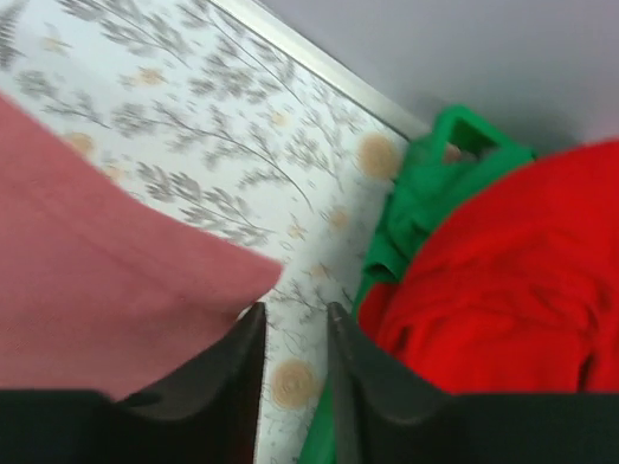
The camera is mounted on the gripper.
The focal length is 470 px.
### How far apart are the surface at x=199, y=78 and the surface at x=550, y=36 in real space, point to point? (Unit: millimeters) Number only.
236

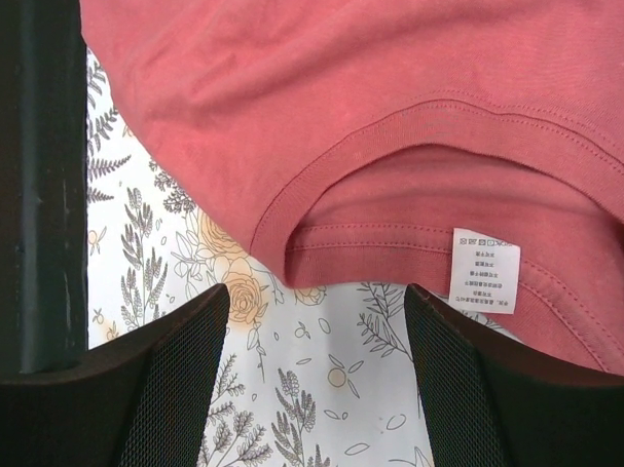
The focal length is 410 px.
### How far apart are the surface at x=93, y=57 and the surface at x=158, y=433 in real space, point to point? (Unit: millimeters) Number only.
258

